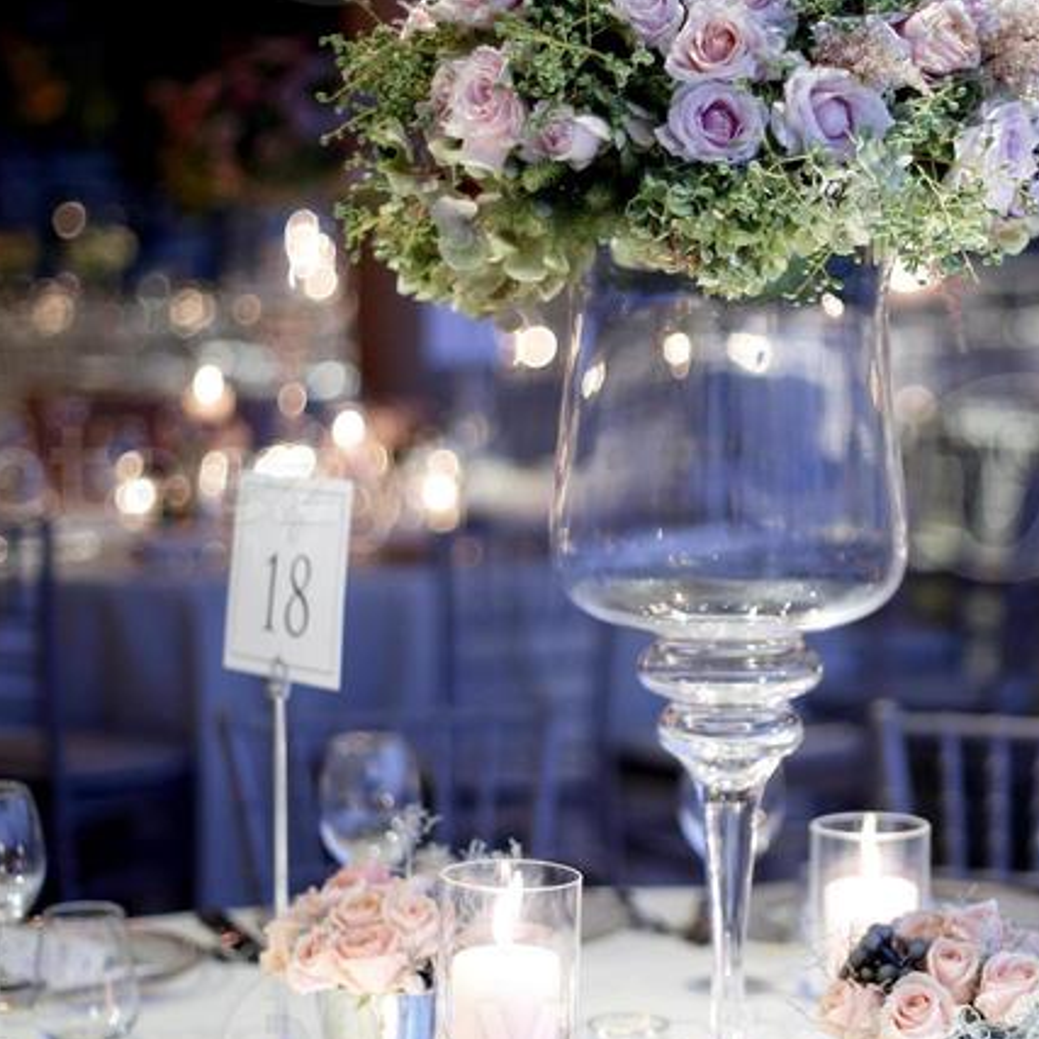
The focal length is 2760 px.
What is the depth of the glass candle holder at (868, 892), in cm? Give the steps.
Endpoints: (834, 814), (834, 975)
Actual size ~ 12.2 cm
Apparent size = 975 - 814 = 161 px
Distance from the camera = focal length * actual size / apparent size = 2760 * 12.2 / 161 = 209.1 cm
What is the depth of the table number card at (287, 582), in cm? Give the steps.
Endpoints: (296, 474), (282, 681)
Actual size ~ 16.0 cm
Apparent size = sqrt((296 - 282)**2 + (681 - 474)**2) = 207 px
Distance from the camera = focal length * actual size / apparent size = 2760 * 16.0 / 207 = 213.3 cm
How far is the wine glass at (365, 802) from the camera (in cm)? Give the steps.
Endpoints: (372, 729), (372, 867)
Actual size ~ 12.8 cm
Apparent size = 867 - 729 = 138 px
Distance from the camera = focal length * actual size / apparent size = 2760 * 12.8 / 138 = 256.0 cm
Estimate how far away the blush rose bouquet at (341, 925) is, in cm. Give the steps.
Endpoints: (266, 934), (438, 934)
Actual size ~ 11.8 cm
Apparent size = 438 - 266 = 172 px
Distance from the camera = focal length * actual size / apparent size = 2760 * 11.8 / 172 = 189.3 cm
